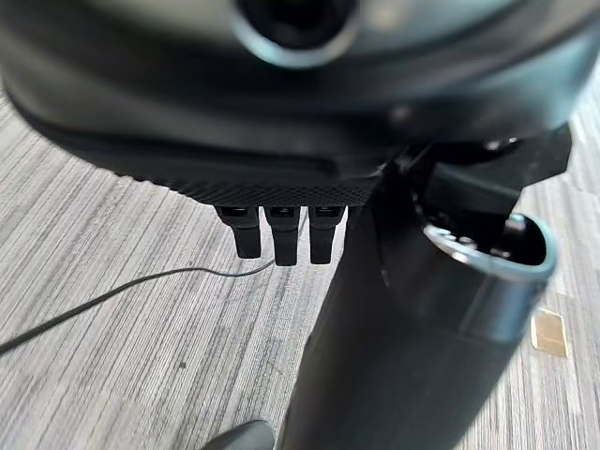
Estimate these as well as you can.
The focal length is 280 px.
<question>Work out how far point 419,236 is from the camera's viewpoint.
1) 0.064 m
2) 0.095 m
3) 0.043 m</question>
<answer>1</answer>
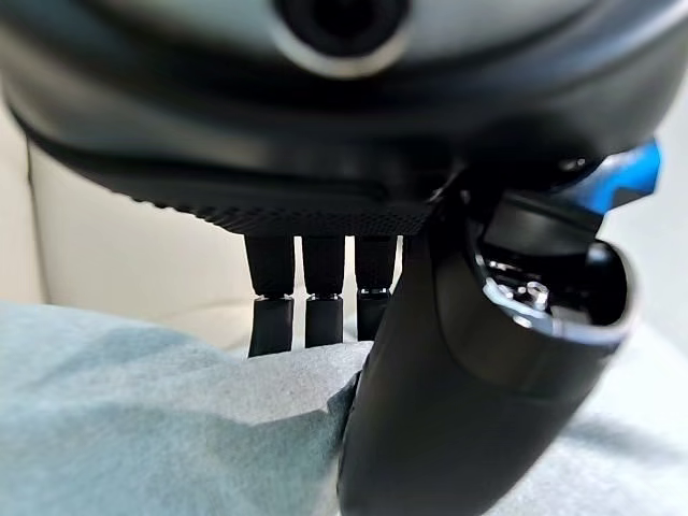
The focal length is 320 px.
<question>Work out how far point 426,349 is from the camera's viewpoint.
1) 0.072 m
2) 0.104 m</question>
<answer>1</answer>
